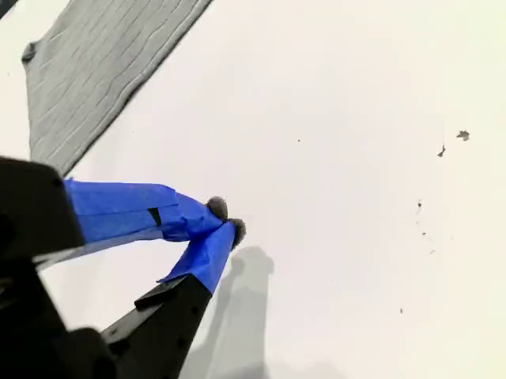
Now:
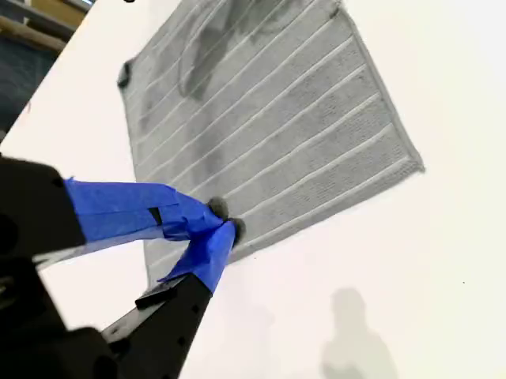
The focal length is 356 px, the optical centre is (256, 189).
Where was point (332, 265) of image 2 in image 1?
[196, 136]
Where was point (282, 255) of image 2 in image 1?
[157, 129]
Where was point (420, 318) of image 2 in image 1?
[253, 183]
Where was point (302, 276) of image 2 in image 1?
[166, 148]
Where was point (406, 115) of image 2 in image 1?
out of view
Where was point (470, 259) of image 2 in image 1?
[317, 121]
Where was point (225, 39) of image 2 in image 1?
out of view
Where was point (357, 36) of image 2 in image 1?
out of view
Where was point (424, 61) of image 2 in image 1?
out of view
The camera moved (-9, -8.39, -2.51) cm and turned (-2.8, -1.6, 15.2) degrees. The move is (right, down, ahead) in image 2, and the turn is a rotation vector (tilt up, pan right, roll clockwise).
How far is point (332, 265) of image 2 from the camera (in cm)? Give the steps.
In image 1: (196, 136)
Lens distortion: small
With the camera's turn undone = (196, 136) rotated by (2.8, 1.6, -15.2) degrees = (192, 135)
Disparity in x = 192 - 332 = -140 px
Pixels from centre = 192 - 256 = -64 px
Depth = (focal length * move right - pixels from centre * move ahead) / disparity = (356 * (-9) - (-64) * (-2.51)) / (-140) = (-3204 - 160.64) / (-140) = -3364.64 / (-140) = 24.0 cm
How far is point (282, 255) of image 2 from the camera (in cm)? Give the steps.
In image 1: (157, 129)
Lens distortion: small
With the camera's turn undone = (157, 129) rotated by (2.8, 1.6, -15.2) degrees = (152, 139)
Disparity in x = 152 - 282 = -130 px
Pixels from centre = 152 - 256 = -104 px
Depth = (focal length * move right - pixels from centre * move ahead) / disparity = (356 * (-9) - (-104) * (-2.51)) / (-130) = (-3204 - 261.04) / (-130) = -3465.04 / (-130) = 26.7 cm
